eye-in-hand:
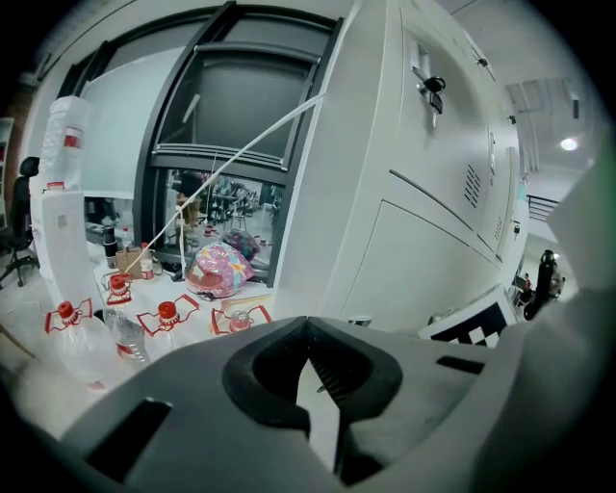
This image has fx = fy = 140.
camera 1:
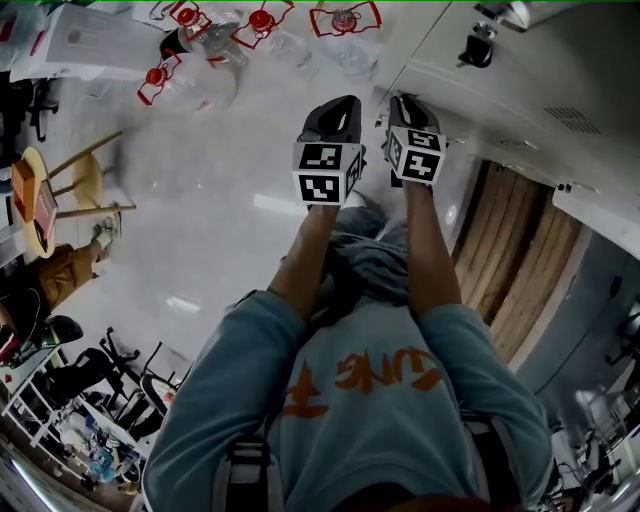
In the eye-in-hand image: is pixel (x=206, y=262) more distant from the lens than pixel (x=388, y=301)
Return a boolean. True
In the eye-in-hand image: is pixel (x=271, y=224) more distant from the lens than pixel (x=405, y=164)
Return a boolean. True
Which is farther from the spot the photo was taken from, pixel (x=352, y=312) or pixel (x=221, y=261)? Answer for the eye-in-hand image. Pixel (x=221, y=261).
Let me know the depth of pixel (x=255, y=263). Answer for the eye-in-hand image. 1.103 m.
